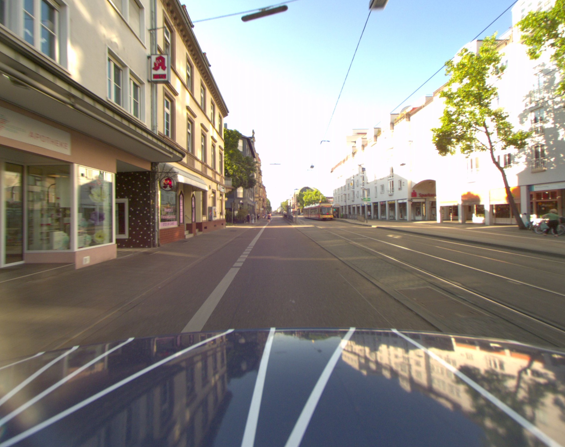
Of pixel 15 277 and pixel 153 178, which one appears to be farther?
pixel 153 178

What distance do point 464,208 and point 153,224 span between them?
34.7 meters

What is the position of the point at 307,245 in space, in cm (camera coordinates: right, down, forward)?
(125, 110, 1238)

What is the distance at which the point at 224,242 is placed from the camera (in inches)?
528

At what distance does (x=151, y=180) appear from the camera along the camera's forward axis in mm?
9380

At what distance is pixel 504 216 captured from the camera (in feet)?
84.7

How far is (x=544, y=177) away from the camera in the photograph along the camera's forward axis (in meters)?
18.7

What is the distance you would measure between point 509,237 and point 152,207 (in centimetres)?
2131

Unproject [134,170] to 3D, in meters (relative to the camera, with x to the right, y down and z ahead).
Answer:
(-5.48, -1.95, 8.34)

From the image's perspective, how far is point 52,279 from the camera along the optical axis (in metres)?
5.19

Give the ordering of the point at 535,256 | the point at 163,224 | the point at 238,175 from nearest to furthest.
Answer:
the point at 535,256, the point at 163,224, the point at 238,175

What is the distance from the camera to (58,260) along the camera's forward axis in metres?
5.72

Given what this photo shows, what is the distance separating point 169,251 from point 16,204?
4807 mm

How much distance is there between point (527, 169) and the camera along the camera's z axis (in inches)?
779

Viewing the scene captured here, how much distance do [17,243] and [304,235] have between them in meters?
14.3

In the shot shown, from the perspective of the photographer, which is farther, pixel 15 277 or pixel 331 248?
pixel 331 248

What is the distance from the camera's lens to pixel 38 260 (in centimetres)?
573

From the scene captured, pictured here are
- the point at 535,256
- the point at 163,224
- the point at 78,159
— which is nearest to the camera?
the point at 78,159

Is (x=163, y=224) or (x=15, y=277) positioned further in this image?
(x=163, y=224)

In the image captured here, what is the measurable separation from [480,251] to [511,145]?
12.2 meters

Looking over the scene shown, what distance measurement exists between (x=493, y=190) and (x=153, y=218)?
28617mm

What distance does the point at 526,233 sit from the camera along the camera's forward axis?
17.9 m

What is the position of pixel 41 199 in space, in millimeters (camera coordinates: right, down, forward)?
(-6590, -642, 6120)
